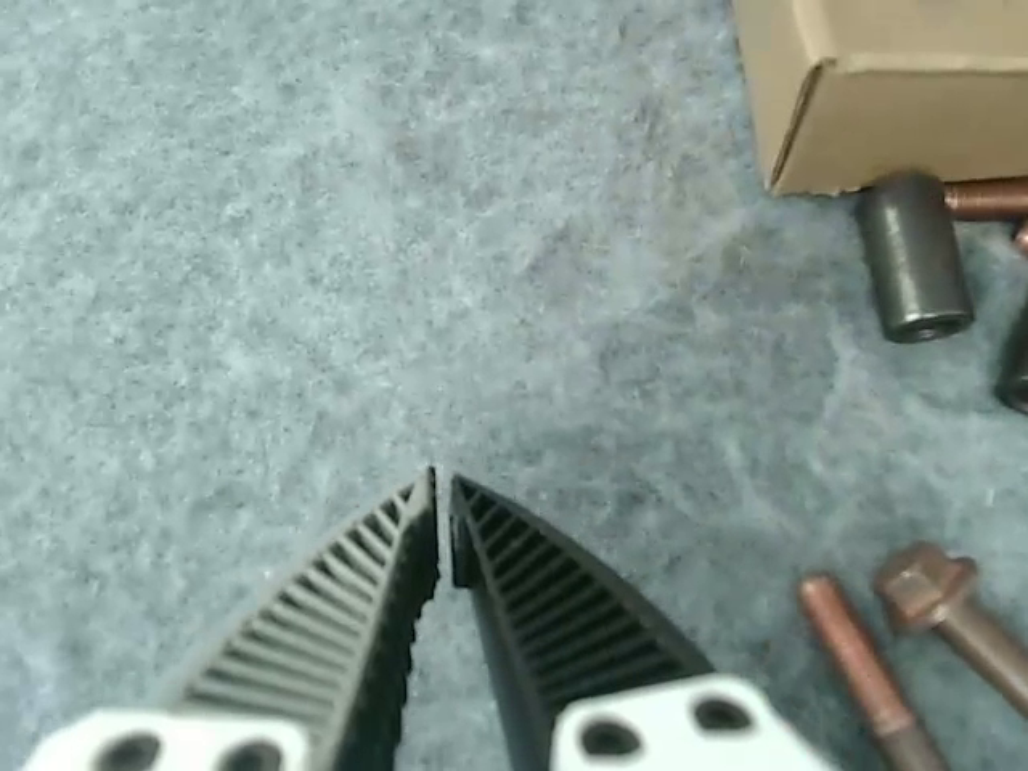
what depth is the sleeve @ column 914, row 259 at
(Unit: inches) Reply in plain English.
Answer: The estimated depth of the sleeve @ column 914, row 259 from the camera is 5.9 inches.
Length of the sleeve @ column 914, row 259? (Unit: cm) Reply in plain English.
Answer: Measured along its longest side, the sleeve @ column 914, row 259 is about 3.6 centimetres.
